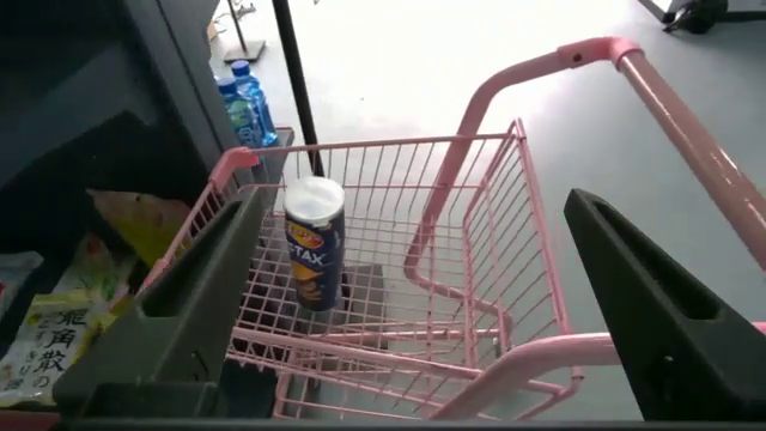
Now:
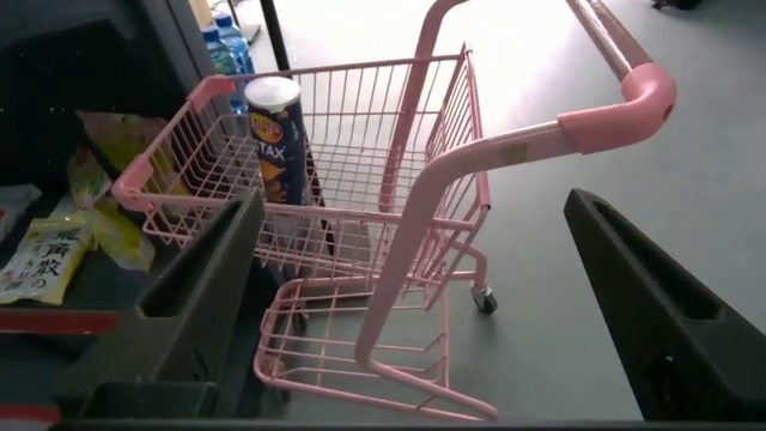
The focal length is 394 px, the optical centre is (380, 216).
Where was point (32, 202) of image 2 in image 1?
[34, 271]
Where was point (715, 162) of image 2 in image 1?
hidden
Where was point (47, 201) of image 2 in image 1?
[49, 271]
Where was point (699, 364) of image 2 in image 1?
on the gripper
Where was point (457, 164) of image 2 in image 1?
[566, 363]
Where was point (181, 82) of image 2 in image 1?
[200, 155]
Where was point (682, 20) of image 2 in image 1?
[695, 46]
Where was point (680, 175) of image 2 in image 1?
[701, 215]
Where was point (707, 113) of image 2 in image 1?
[726, 147]
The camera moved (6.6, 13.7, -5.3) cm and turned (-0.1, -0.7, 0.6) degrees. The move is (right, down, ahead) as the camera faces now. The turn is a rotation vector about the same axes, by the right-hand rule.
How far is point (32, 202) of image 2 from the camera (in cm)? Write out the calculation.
Same point in image 1: (34, 271)
Lens distortion: small
Without the rotation = (34, 271) rotated by (0.1, 0.7, -0.6) degrees = (43, 273)
Shift in y = 273 - 202 = 71 px
Pixels from centre = 273 - 216 = 57 px
Depth = (focal length * move down - pixels from centre * move ahead) / shift = (394 * 13.7 - 57 * (-5.3)) / 71 = (5397.8 - (-302.1)) / 71 = 5699.9 / 71 = 80.3 cm
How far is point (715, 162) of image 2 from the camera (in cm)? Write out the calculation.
Same point in image 1: hidden, so can't triangulate
Depth ~ 151.2 cm
